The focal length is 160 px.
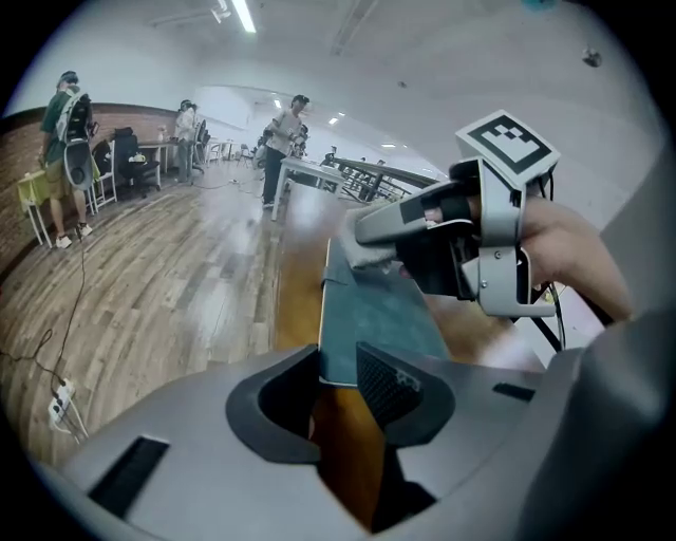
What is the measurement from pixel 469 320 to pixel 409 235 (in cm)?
23.9

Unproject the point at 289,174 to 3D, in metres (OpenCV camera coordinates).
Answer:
(-0.901, -1.765, 2.760)

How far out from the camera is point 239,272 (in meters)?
1.08

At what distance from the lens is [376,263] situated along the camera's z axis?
0.15m

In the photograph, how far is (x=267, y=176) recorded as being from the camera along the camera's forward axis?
2027mm

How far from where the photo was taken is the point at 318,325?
5.20 inches

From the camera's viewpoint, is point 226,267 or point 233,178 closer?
point 226,267

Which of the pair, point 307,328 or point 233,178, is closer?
point 307,328

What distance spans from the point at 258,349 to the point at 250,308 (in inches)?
10.84

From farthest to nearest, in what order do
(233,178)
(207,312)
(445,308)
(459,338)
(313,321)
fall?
(233,178) > (207,312) > (445,308) > (459,338) > (313,321)

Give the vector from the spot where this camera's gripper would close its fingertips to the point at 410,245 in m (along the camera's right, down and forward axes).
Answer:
(0.059, -0.072, 0.027)

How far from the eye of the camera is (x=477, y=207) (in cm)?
9.2

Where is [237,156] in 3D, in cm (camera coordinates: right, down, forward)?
(-364.4, -401.6, 459.6)

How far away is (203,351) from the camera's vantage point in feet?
1.93

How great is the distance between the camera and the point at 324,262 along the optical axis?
8.48 inches

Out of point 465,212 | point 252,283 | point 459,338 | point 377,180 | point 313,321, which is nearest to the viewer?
point 465,212

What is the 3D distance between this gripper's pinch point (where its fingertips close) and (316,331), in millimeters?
31

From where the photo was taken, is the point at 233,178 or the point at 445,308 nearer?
the point at 445,308

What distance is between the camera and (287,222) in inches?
11.19

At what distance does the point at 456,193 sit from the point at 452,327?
0.19m

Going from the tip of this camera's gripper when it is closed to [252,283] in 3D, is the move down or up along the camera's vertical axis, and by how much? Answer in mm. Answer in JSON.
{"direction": "down", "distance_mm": 68}

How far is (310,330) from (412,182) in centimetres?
112.2

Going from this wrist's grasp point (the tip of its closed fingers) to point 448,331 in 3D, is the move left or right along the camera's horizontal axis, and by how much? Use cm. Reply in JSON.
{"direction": "right", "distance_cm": 14.7}

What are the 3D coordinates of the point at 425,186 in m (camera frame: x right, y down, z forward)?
(0.525, -0.478, 0.823)

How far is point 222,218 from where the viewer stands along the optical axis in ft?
5.11

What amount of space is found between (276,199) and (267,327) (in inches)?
59.56

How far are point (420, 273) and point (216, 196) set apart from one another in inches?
112.58
